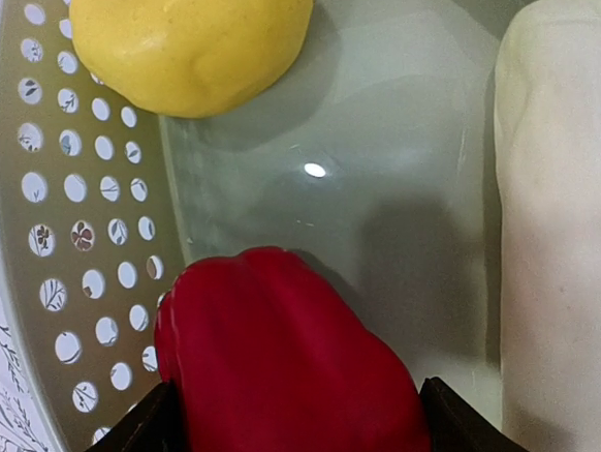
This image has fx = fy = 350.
Prompt: Say the depth of the red pepper at pixel (x=284, y=357). (Unit: cm)
Response: 7.9

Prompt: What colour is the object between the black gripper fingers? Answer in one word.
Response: Red

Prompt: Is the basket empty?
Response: No, it isn't.

Prompt: From where this photo was taken, how far away is the spot at pixel (x=101, y=172) in cm?
Response: 10.4

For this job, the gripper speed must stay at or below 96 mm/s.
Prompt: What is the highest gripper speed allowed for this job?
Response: The highest gripper speed allowed is 96 mm/s.

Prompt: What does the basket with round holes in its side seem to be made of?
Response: Plastic

Prompt: which is nearer, the spot at pixel (x=61, y=31) or the spot at pixel (x=563, y=233)
Response: spot at pixel (x=563, y=233)

Prompt: What's the straight distance from the spot at pixel (x=563, y=233) over to the red pepper at pixel (x=284, y=357) in cm?
Response: 7.2

